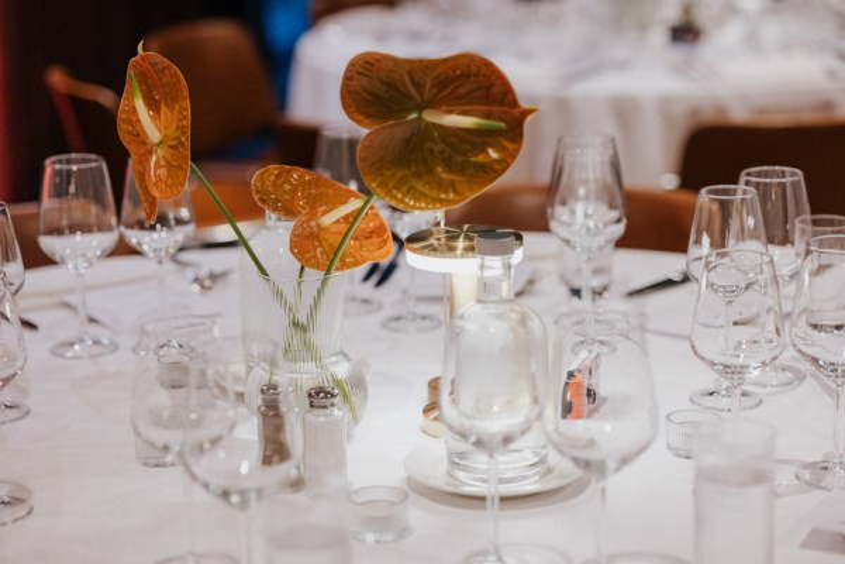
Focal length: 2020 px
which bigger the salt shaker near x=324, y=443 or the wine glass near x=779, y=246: wine glass
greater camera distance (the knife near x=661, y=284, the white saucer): knife
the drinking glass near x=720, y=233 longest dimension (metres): 0.2
